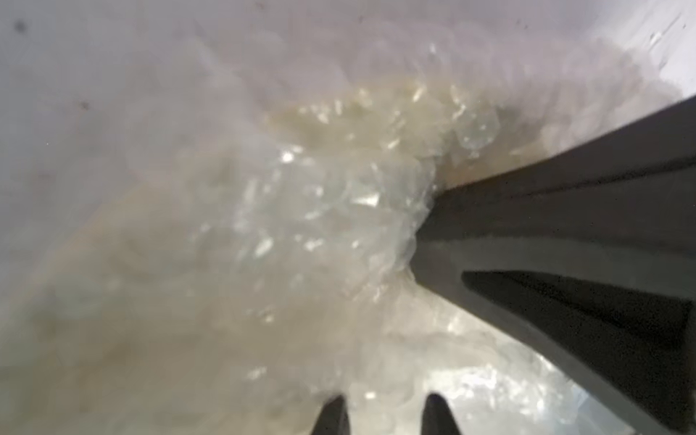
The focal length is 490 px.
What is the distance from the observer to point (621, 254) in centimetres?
7.4

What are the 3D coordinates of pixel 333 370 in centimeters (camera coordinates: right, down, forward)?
(-0.2, 3.1, 11.5)

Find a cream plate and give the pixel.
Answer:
[47, 395]

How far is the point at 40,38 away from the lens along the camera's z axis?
6.2cm

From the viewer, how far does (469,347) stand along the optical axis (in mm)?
138

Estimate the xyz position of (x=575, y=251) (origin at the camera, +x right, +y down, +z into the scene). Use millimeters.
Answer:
(39, 5, 81)

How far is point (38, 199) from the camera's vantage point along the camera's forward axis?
7.5 centimetres

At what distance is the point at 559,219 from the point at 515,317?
0.037 m

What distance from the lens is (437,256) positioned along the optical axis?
0.109m

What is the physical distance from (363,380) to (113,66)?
0.275 ft

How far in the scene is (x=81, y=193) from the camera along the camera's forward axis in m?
0.078

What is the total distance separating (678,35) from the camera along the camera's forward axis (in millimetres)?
151

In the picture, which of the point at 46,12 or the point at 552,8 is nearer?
the point at 46,12

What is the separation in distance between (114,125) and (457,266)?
71 millimetres

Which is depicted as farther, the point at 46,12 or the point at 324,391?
the point at 324,391

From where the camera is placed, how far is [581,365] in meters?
0.107
